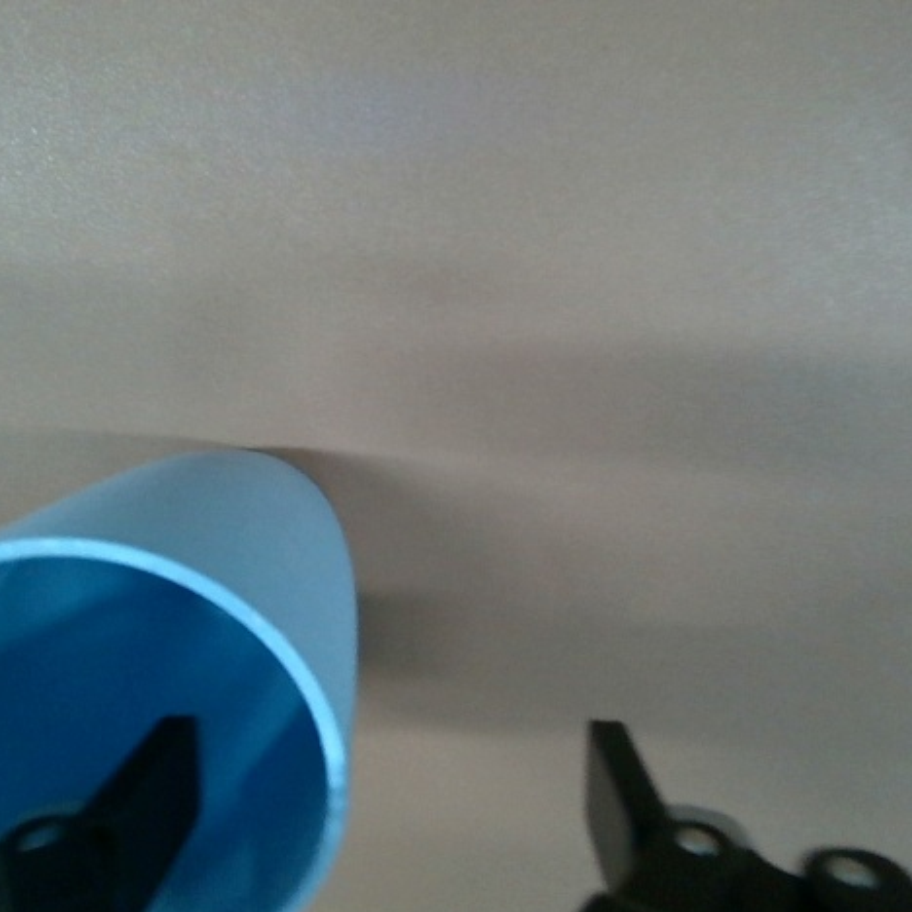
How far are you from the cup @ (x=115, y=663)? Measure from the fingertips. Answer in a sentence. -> The cup @ (x=115, y=663) sits 7.1 cm from the gripper's fingertips.
